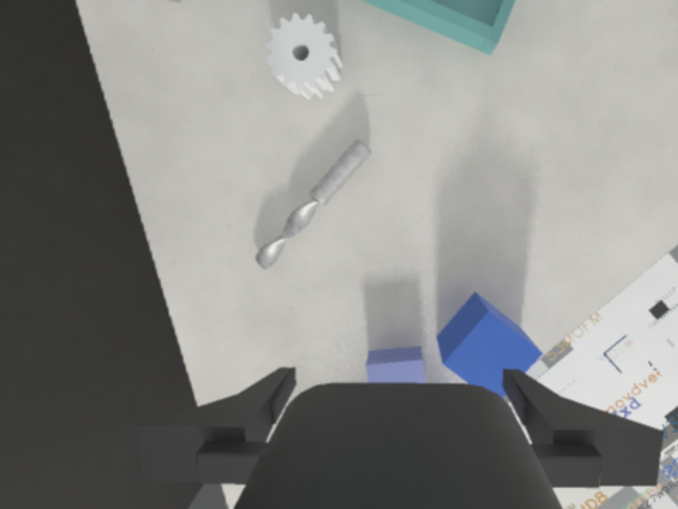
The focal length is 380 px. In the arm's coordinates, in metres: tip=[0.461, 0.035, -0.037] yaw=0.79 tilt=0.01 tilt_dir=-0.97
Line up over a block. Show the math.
Block: pixel (396, 365)
Where the gripper would land: (399, 321)
Gap right in the image ≈ -0.002 m
Gap up in the image ≈ -0.018 m
Image right, in the arm's axes = (cos(yaw), sin(yaw)) = (cos(0.79), sin(0.79)) = (0.704, 0.710)
Image up, in the arm's axes = (-sin(yaw), cos(yaw)) = (-0.710, 0.704)
Move = gap right × image right + gap up × image up = -0.002 × (0.704, 0.710) + (-0.018) × (-0.710, 0.704) = (0.011, -0.014) m
New position = tip + move = (0.461, 0.035) + (0.011, -0.014) = (0.472, 0.021) m
Distance to move = √(0.011² + (-0.014)²) = 0.018 m
Lined up to begin with (within 0.02 m)? 0.018 < 0.02, so yes
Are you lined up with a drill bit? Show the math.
Drill bit: pixel (319, 195)
Where the gripper would land: (399, 321)
Gap right in the image ≈ -0.041 m
Gap up in the image ≈ 0.070 m
Image right, in the arm's axes = (cos(yaw), sin(yaw)) = (cos(0.79), sin(0.79)) = (0.704, 0.710)
Image up, in the arm's axes = (-sin(yaw), cos(yaw)) = (-0.710, 0.704)
Move = gap right × image right + gap up × image up = -0.041 × (0.704, 0.710) + 0.070 × (-0.710, 0.704) = (-0.079, 0.020) m
New position = tip + move = (0.461, 0.035) + (-0.079, 0.020) = (0.382, 0.055) m
Distance to move = √((-0.079)² + 0.020²) = 0.081 m
Lined up (within 0.02 m)? 0.081 ≥ 0.02, so no
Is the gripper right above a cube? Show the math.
Cube: pixel (485, 345)
Where the gripper would land: (399, 321)
Gap right in the image ≈ 0.040 m
Gap up in the image ≈ 0.001 m
Image right, in the arm's axes = (cos(yaw), sin(yaw)) = (cos(0.79), sin(0.79)) = (0.704, 0.710)
Image up, in the arm's axes = (-sin(yaw), cos(yaw)) = (-0.710, 0.704)
Move = gap right × image right + gap up × image up = 0.040 × (0.704, 0.710) + 0.001 × (-0.710, 0.704) = (0.027, 0.029) m
New position = tip + move = (0.461, 0.035) + (0.027, 0.029) = (0.488, 0.064) m
Distance to move = √(0.027² + 0.029²) = 0.040 m
Lined up (within 0.02 m)? 0.040 ≥ 0.02, so no
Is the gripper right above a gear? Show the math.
Gear: pixel (297, 47)
Where the gripper would land: (399, 321)
Gap right in the image ≈ -0.048 m
Gap up in the image ≈ 0.138 m
Image right, in the arm's axes = (cos(yaw), sin(yaw)) = (cos(0.79), sin(0.79)) = (0.704, 0.710)
Image up, in the arm's axes = (-sin(yaw), cos(yaw)) = (-0.710, 0.704)
Move = gap right × image right + gap up × image up = -0.048 × (0.704, 0.710) + 0.138 × (-0.710, 0.704) = (-0.132, 0.063) m
New position = tip + move = (0.461, 0.035) + (-0.132, 0.063) = (0.329, 0.098) m
Distance to move = √((-0.132)² + 0.063²) = 0.146 m
Lined up (within 0.02 m)? 0.146 ≥ 0.02, so no
